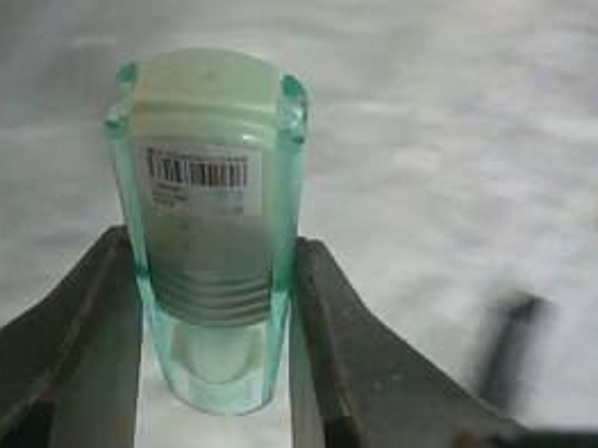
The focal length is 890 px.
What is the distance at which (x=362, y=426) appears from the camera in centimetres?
7.3

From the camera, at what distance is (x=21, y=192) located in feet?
0.641

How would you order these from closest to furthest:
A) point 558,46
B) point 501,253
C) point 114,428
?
point 114,428 → point 558,46 → point 501,253

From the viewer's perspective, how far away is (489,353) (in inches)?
15.39

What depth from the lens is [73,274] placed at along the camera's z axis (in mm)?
121

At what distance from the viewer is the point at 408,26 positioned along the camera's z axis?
242 mm

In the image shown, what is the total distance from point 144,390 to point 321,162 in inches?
3.33

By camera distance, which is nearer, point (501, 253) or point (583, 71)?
point (583, 71)

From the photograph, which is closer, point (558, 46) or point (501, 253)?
point (558, 46)

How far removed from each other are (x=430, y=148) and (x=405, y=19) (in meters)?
0.055

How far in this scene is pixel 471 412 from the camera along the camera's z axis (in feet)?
0.266

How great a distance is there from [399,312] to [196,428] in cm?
8.5

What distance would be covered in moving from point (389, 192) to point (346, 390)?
7.90 inches

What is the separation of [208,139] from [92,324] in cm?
2.7

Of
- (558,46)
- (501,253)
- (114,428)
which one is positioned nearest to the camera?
(114,428)

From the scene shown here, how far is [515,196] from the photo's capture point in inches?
13.15

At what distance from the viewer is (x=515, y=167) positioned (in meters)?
0.321

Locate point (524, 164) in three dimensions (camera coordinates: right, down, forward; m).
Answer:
(0.081, -0.022, 0.324)

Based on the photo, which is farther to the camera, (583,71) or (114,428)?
(583,71)

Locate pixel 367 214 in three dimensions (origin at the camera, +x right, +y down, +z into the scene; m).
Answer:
(0.021, -0.003, 0.282)

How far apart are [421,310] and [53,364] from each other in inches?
10.22

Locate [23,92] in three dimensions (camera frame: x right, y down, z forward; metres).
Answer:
(-0.057, -0.027, 0.181)

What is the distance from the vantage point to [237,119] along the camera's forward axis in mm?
110
